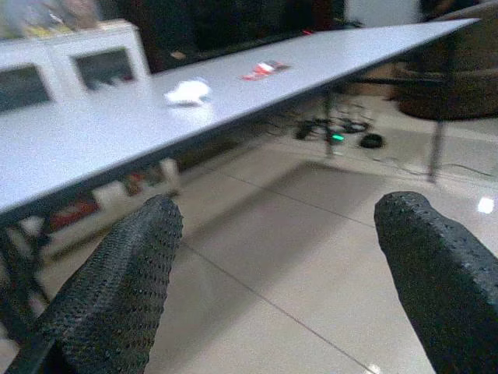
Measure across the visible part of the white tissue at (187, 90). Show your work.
True size ≈ 4.5 cm
Edges: (187, 81), (187, 104)
Apparent size = 104 - 81 = 23 px
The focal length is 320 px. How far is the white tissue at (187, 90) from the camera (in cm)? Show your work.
Distance = focal length · true size / apparent size = 320 · 4.5 / 23 = 62.6 cm
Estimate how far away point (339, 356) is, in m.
0.824
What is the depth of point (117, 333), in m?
0.062
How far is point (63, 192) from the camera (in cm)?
35.2
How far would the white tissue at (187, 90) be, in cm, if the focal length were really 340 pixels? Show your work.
Distance = focal length · true size / apparent size = 340 · 4.5 / 23 = 66.5 cm
